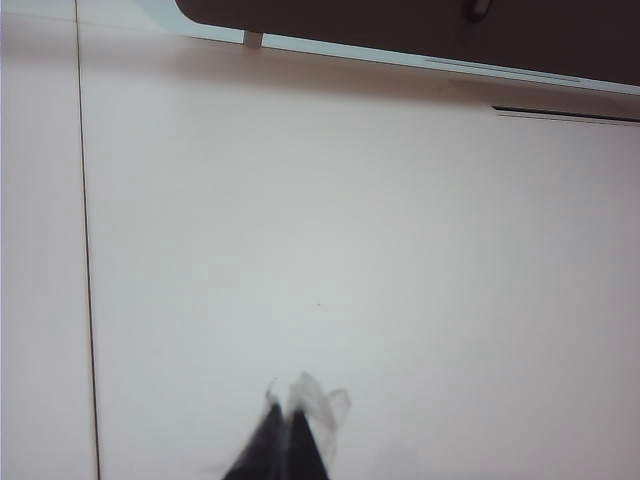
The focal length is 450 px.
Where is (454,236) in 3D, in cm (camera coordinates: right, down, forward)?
(10.3, -0.4, 37.3)

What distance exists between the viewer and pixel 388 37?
0.649 metres

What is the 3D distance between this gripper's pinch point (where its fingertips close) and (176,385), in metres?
0.138

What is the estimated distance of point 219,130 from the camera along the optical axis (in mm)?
408

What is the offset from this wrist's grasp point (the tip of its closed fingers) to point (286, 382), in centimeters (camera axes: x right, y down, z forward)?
(-1.2, 3.4, 13.5)

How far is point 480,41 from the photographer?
2.324 ft

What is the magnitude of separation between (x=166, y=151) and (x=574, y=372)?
33.1 centimetres

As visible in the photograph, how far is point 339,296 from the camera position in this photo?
0.937ft

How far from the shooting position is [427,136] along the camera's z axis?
515 mm

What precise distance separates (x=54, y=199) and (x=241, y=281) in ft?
0.433

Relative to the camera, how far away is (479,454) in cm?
22.6

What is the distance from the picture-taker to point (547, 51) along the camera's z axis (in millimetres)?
772

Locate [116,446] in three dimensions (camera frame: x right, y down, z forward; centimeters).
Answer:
(-8.7, 8.4, 18.8)

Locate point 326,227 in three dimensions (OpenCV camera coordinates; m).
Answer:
(-0.001, -0.010, 0.337)

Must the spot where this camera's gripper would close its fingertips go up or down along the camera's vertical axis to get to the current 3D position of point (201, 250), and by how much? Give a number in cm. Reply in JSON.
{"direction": "up", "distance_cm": 3.2}

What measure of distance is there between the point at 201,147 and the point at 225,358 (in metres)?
0.209

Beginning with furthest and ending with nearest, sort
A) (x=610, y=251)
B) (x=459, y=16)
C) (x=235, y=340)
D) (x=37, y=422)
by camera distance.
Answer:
(x=459, y=16), (x=610, y=251), (x=235, y=340), (x=37, y=422)

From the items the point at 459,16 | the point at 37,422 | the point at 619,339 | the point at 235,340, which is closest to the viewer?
the point at 37,422

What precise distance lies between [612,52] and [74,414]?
3.228ft

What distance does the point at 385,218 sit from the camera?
14.45 inches

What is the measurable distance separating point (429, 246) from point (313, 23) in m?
0.390

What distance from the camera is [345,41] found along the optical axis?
628 millimetres

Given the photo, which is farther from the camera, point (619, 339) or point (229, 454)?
point (619, 339)

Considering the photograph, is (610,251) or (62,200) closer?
(62,200)

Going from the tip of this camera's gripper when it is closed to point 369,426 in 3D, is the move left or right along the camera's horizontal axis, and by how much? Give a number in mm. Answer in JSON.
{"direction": "right", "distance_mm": 29}

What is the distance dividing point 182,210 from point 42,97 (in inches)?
7.07
